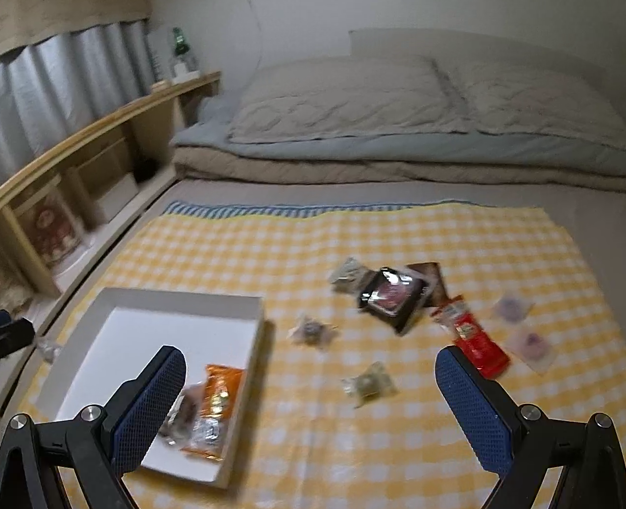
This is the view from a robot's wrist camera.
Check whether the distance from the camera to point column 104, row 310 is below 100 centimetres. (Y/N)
Y.

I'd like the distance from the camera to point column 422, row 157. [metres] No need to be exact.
Roughly 0.72 metres.

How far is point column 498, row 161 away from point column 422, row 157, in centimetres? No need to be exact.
Roughly 21 centimetres.

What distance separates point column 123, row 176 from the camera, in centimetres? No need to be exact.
Roughly 78 centimetres.

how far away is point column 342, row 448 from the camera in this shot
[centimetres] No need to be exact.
Roughly 28 centimetres.

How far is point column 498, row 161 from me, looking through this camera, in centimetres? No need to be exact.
Roughly 67 centimetres.

